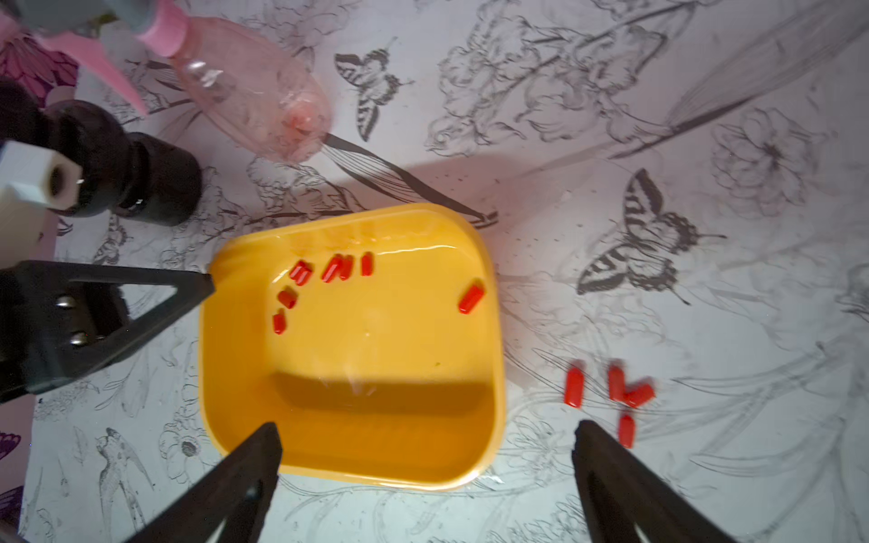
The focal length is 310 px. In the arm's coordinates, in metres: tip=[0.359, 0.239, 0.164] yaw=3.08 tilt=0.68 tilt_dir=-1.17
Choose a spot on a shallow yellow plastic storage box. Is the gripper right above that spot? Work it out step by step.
Shallow yellow plastic storage box: at (375, 383)
Going straight down, the gripper lands at: (494, 363)
Offset right in the image ≈ -0.102 m
Offset up in the image ≈ -0.022 m
Image right, in the arm's axes = (cos(yaw), sin(yaw)) = (cos(3.08), sin(3.08)) = (-0.998, 0.062)
Image up, in the arm's axes = (-sin(yaw), cos(yaw)) = (-0.062, -0.998)
Move = offset right × image right + offset up × image up = -0.102 × (-0.998, 0.062) + (-0.022) × (-0.062, -0.998) = (0.103, 0.016) m
Target = tip + move = (0.359, 0.239) + (0.103, 0.016) = (0.462, 0.255) m
Distance to move = √(0.103² + 0.016²) = 0.104 m
Lined up (within 0.02 m)? 0.104 ≥ 0.02, so no
